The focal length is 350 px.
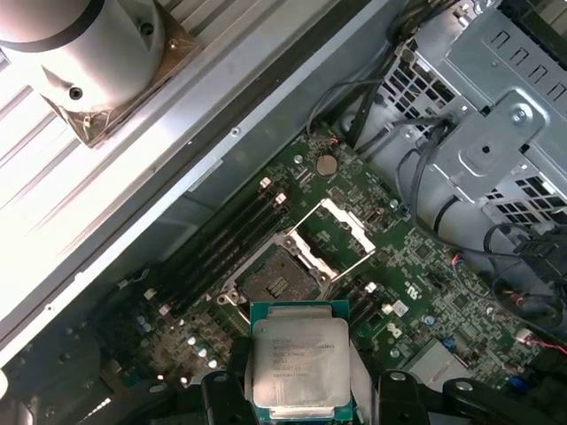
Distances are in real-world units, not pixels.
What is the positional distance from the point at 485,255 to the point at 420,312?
0.257 ft

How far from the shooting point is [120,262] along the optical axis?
0.819ft

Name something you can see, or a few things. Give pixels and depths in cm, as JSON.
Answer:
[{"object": "cpu cover", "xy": [341, 232], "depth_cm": 33.5}]

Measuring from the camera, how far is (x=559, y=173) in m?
0.255

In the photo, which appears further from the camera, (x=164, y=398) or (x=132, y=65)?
(x=132, y=65)

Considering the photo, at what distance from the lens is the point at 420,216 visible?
1.135 feet

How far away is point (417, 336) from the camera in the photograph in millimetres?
328

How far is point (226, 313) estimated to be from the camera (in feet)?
1.089

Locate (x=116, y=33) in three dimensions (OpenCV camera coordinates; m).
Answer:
(-0.143, -0.159, 0.301)

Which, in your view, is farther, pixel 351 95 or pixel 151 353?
pixel 351 95

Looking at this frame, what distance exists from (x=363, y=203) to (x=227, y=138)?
0.184 metres

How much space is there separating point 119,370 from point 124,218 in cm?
19.6

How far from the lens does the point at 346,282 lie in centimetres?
33.2

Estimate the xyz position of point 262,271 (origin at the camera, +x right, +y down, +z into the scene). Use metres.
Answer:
(-0.018, 0.052, 0.332)

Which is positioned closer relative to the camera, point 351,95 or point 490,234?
point 490,234

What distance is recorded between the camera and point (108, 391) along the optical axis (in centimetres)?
29.6

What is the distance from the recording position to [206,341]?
330 mm

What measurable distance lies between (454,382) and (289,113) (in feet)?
0.695
